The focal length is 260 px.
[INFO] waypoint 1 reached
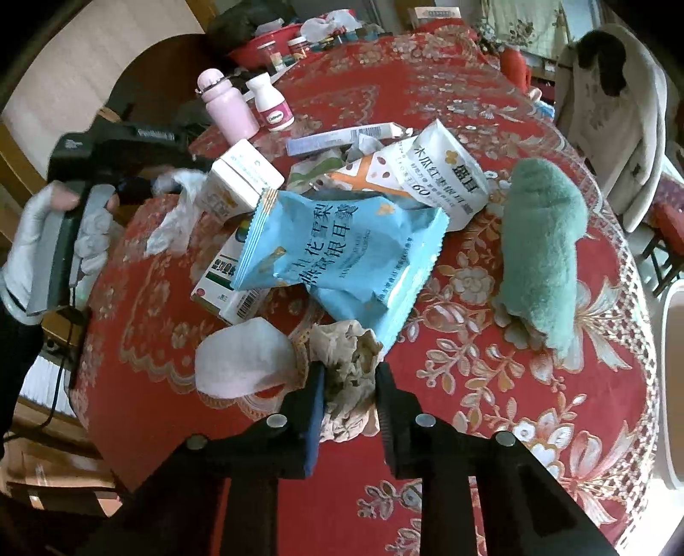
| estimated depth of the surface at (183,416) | 20 cm. |
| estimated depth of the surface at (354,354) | 12 cm. |
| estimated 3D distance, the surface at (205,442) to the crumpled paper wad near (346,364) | 7 cm. |
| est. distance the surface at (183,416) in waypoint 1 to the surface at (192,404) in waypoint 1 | 2 cm. |
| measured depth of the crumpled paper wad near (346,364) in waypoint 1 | 12 cm. |
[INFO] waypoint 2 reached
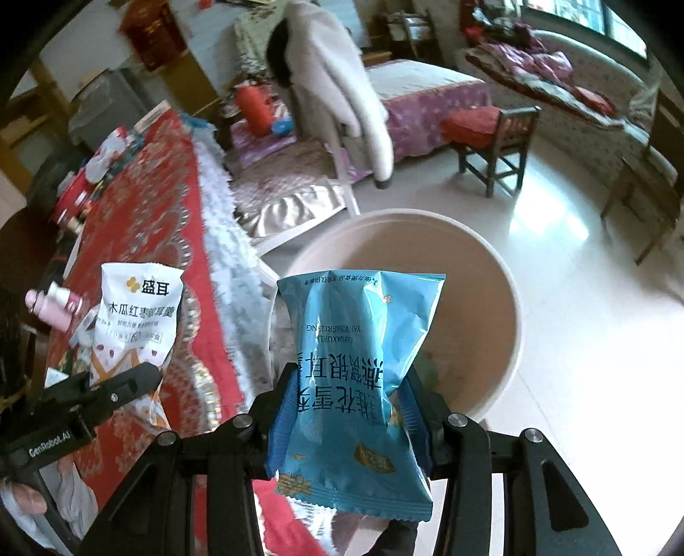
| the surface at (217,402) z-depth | 22 cm. |
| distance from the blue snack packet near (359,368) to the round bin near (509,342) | 18 cm. |
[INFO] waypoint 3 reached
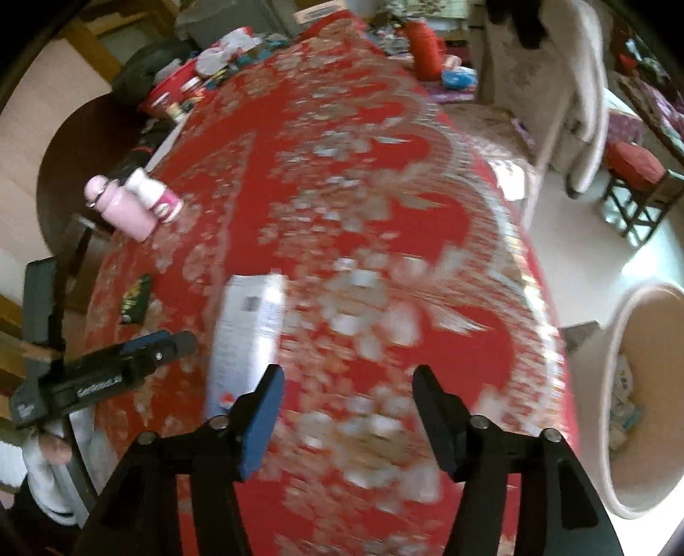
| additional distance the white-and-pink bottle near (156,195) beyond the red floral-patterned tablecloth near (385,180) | 9 cm. |
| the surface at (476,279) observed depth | 16 cm. |
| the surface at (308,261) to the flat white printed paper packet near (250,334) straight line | 8 cm. |
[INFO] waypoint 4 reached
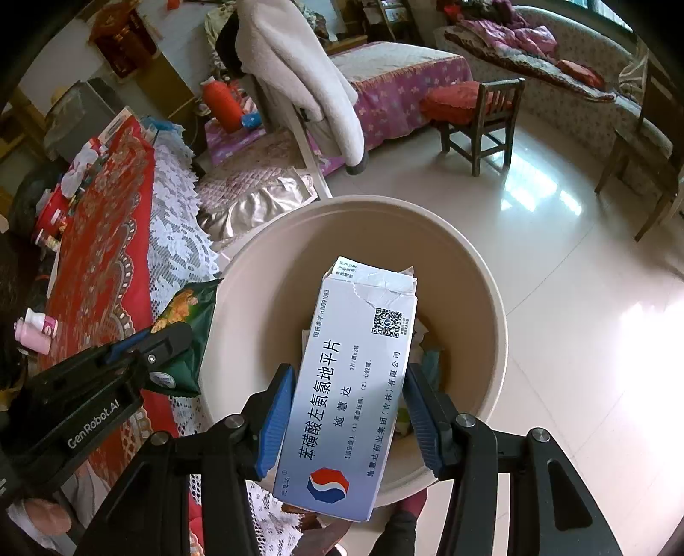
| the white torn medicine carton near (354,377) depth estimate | 11 cm. |
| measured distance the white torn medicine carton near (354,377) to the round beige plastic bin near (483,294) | 12 cm. |
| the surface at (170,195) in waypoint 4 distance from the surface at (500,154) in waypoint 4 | 148 cm. |
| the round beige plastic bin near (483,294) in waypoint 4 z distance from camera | 17 cm. |
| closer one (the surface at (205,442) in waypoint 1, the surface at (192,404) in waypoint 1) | The surface at (205,442) in waypoint 1. |
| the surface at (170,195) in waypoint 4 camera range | 47 cm. |
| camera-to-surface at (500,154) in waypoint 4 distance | 107 cm. |
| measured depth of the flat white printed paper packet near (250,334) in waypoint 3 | 18 cm. |
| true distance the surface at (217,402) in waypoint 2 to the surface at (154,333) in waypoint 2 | 10 cm. |
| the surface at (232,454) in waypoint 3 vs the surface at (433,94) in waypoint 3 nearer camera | The surface at (232,454) in waypoint 3. |
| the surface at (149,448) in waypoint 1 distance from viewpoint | 20 cm. |
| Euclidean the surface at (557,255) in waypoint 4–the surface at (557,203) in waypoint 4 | 32 cm. |
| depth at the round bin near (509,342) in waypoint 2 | 21 cm. |
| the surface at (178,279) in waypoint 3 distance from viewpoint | 28 cm. |
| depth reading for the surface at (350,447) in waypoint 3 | 15 cm. |
